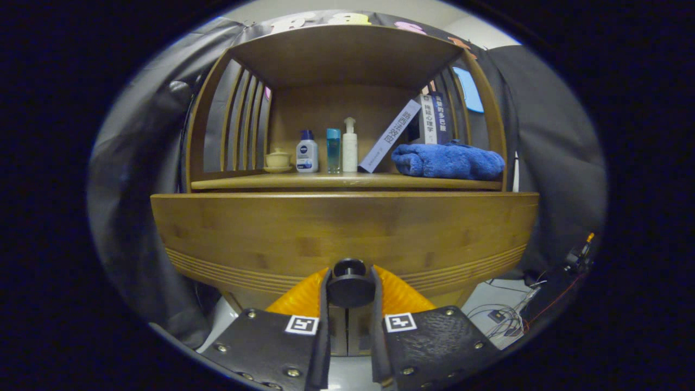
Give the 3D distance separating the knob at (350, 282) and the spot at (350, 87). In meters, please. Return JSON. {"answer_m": 0.652}
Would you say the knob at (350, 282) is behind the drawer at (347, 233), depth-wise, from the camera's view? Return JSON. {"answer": false}
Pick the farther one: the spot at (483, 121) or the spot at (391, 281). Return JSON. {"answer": "spot at (483, 121)"}
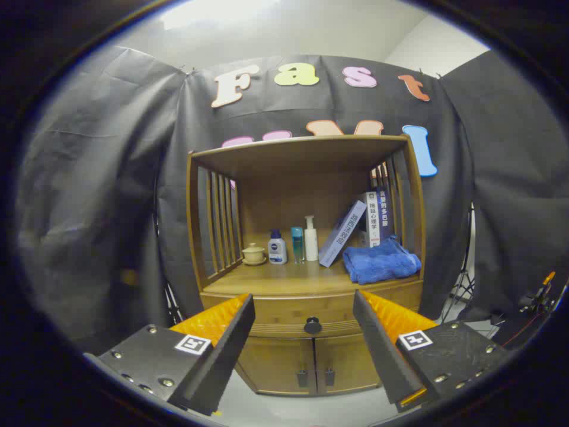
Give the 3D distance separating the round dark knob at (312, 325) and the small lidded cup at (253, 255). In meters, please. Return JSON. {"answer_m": 0.367}
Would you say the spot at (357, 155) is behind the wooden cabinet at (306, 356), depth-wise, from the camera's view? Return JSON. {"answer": true}
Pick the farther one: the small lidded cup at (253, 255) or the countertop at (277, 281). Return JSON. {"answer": "small lidded cup"}
